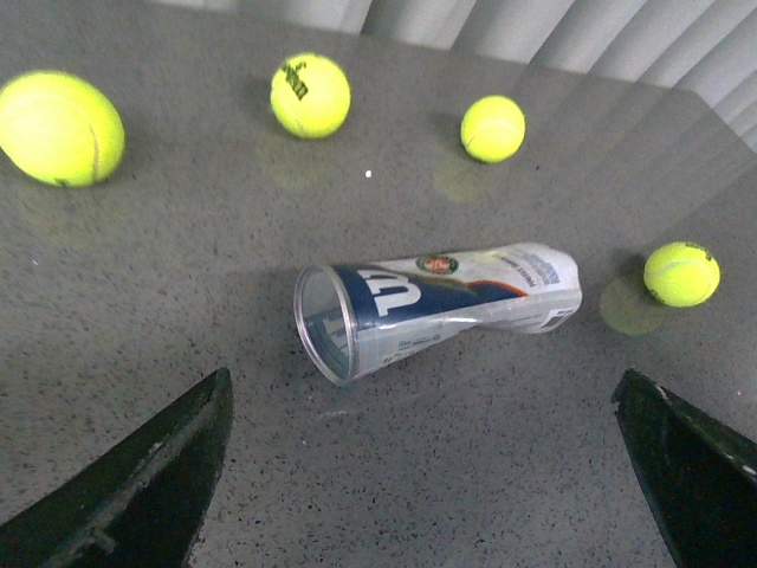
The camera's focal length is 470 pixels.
Up/down (gripper camera) from the gripper's centerline to the ball seen at (62, 129): Up
required lateral move for the ball seen at (62, 129): Left
the ball seen at (62, 129) depth along approach from the jaw tips: 200 mm
